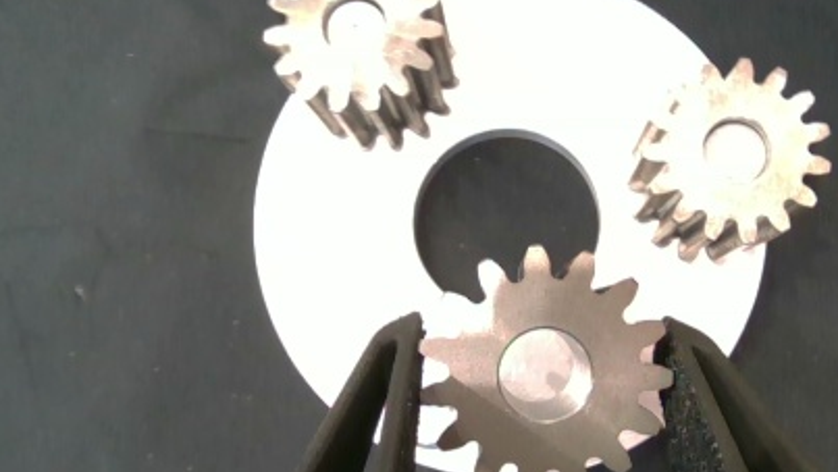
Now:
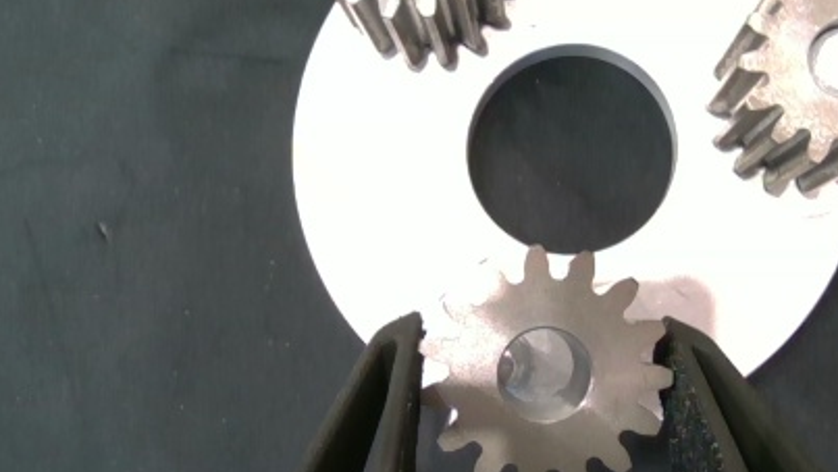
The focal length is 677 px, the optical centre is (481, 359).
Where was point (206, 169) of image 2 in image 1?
[176, 237]
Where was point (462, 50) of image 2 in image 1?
[407, 133]
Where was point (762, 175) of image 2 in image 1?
[676, 244]
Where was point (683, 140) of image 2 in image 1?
[605, 213]
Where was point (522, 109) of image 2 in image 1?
[464, 184]
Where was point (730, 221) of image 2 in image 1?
[649, 285]
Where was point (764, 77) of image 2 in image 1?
[665, 166]
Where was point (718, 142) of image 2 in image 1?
[636, 215]
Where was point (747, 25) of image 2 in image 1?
[650, 121]
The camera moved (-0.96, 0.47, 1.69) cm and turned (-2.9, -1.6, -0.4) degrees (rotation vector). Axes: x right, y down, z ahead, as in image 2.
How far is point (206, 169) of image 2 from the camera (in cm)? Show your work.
Same point in image 1: (176, 237)
Lens distortion: small
Corrected for the turn = (176, 237) rotated by (2.9, 1.6, 0.4) degrees = (196, 201)
Disparity in y = 201 − 169 = 32 px
Pixels from centre = 201 − 359 = -158 px
Depth = (focal length × move down − pixels from centre × move ahead) / disparity = (677 × 0.47 − (-158) × 1.69) / 32 = (318.19 − (-267.02)) / 32 = 585.21 / 32 = 18.3 cm
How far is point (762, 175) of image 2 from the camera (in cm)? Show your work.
Same point in image 1: (676, 244)
Lens distortion: small
Corrected for the turn = (676, 244) rotated by (2.9, 1.6, 0.4) degrees = (700, 209)
Disparity in x = 700 − 762 = -62 px
Pixels from centre = 700 − 481 = 219 px
Depth = (focal length × move right − pixels from centre × move ahead) / disparity = (677 × (-0.96) − 219 × 1.69) / (-62) = (-649.92 − 370.11) / (-62) = -1020.03 / (-62) = 16.5 cm
